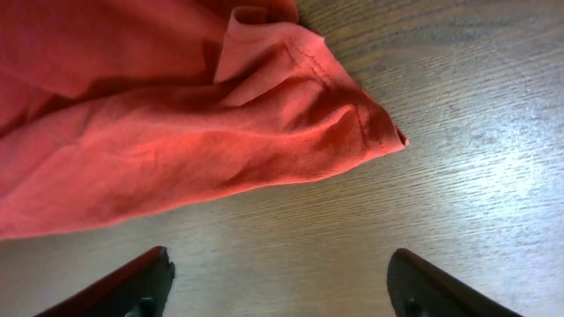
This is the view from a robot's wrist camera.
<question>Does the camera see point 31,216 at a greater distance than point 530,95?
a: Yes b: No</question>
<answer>a</answer>
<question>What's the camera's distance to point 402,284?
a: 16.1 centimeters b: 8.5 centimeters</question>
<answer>b</answer>
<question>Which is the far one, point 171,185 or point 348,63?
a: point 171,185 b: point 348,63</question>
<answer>a</answer>
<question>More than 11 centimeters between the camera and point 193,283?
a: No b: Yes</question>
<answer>b</answer>
